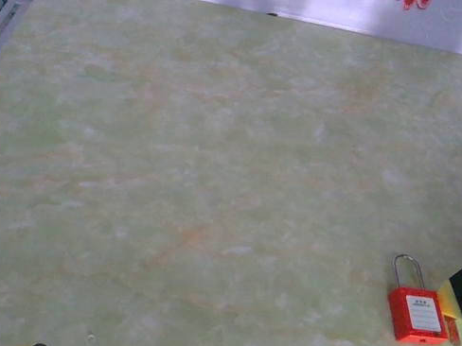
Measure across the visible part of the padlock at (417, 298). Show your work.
Real size ≈ 4.3 cm
Edges: (389, 304), (436, 295)
Apparent size = √((436 − 389)² + (304 − 295)²) = 48 px
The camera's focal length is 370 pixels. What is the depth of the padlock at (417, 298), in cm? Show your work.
Depth = focal length × real size / apparent size = 370 × 4.3 / 48 = 33.1 cm
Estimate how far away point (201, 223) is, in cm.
36.1
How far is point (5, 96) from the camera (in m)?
0.404
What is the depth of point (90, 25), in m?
0.494
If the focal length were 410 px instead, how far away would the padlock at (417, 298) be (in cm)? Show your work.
Depth = focal length × real size / apparent size = 410 × 4.3 / 48 = 36.7 cm
